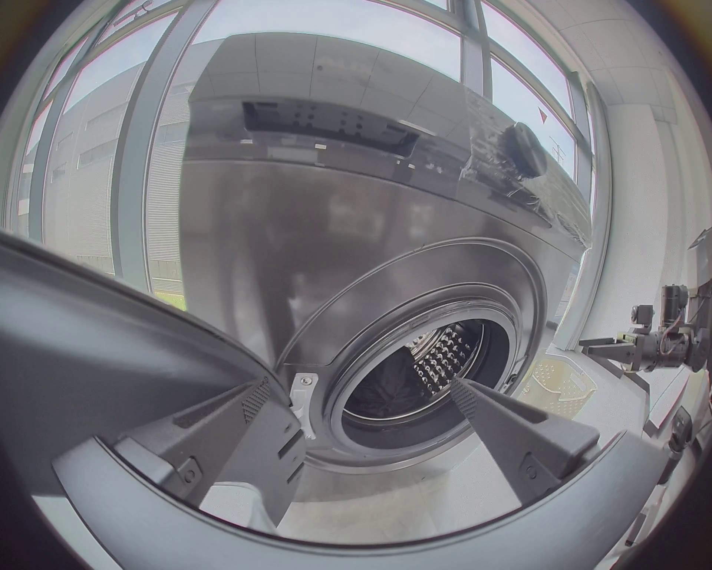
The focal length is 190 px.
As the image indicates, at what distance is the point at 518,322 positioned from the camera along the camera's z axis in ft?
0.67

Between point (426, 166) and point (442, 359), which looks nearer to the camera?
point (426, 166)

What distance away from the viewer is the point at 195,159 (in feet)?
0.29

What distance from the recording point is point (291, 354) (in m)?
0.15

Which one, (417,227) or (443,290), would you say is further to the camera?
(443,290)

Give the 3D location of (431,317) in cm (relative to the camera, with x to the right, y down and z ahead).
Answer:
(7.0, 3.1, 17.1)

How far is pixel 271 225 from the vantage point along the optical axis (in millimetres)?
114

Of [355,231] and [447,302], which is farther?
[447,302]

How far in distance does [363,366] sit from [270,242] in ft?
0.44

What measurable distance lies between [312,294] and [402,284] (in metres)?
0.07

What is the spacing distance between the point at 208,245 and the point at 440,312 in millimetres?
196

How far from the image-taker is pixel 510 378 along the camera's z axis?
261 mm

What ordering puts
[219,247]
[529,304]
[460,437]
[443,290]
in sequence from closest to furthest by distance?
[219,247], [443,290], [529,304], [460,437]

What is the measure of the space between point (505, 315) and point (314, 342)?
8.47 inches

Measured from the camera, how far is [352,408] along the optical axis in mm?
328

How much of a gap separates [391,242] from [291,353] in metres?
0.12

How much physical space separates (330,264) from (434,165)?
0.10m

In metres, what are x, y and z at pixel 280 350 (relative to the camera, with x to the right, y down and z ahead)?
(-0.062, 0.055, 0.148)

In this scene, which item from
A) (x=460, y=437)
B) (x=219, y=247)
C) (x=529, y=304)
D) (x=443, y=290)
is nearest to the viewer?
(x=219, y=247)

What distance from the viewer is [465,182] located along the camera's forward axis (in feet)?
0.40

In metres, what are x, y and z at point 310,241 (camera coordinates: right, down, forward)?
(-0.029, -0.028, 0.123)

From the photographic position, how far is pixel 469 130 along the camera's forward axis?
0.10 m

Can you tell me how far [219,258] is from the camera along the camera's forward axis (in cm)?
11.5
